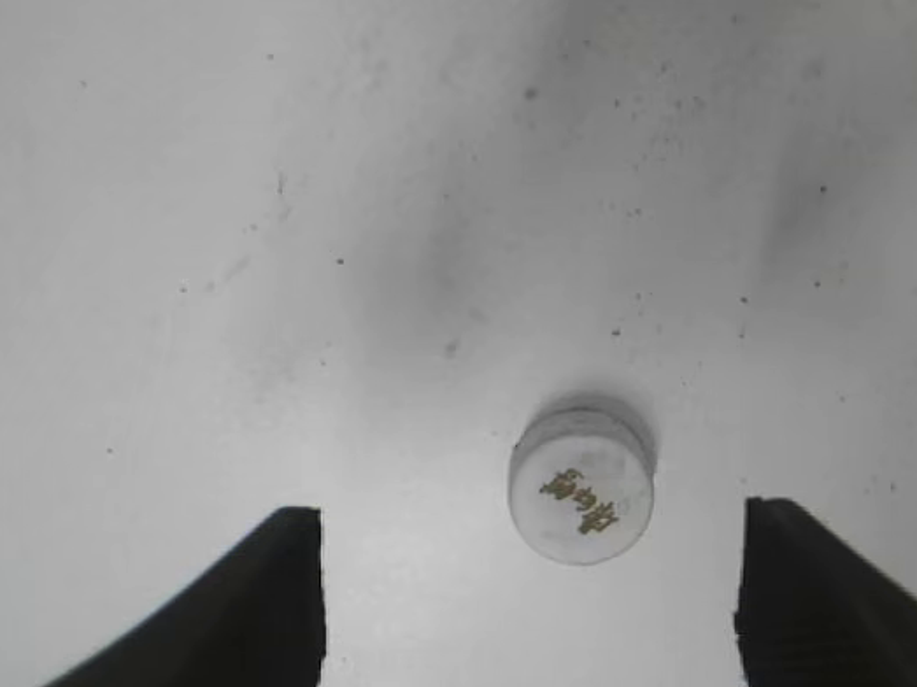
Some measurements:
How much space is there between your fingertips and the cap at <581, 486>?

42 millimeters

